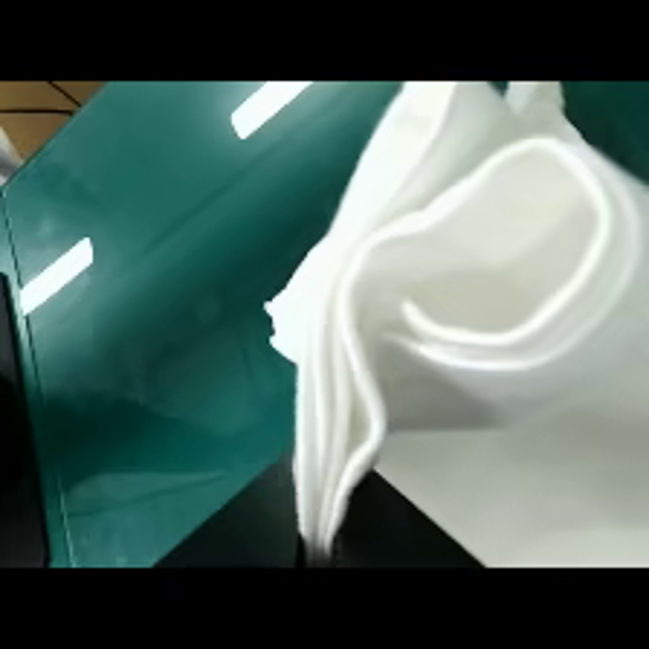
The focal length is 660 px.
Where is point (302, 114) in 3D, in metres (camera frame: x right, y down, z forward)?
(0.014, -0.166, 0.449)

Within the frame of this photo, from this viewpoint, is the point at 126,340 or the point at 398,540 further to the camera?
the point at 126,340

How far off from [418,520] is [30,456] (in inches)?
18.92

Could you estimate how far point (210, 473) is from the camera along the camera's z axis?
437mm

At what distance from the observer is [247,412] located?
0.428 meters

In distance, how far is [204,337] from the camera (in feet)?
1.519

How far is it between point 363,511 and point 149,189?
448mm

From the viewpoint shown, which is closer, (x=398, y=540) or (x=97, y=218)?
(x=398, y=540)

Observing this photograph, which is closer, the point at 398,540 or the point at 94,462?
the point at 398,540

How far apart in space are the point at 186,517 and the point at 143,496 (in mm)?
44

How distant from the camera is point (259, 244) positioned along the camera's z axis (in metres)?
0.449

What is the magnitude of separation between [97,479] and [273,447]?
0.537ft

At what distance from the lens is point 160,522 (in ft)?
1.486

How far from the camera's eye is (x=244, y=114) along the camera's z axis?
1.581 feet

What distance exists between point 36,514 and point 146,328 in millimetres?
172

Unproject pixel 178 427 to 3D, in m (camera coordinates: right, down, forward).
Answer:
(-0.072, 0.047, 0.461)

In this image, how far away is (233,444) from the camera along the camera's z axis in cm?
43.0

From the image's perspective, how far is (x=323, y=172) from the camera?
42.8 centimetres

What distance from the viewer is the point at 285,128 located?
456mm

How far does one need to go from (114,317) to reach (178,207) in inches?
3.94

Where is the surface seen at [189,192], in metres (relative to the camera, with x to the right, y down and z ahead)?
(-0.069, -0.126, 0.500)
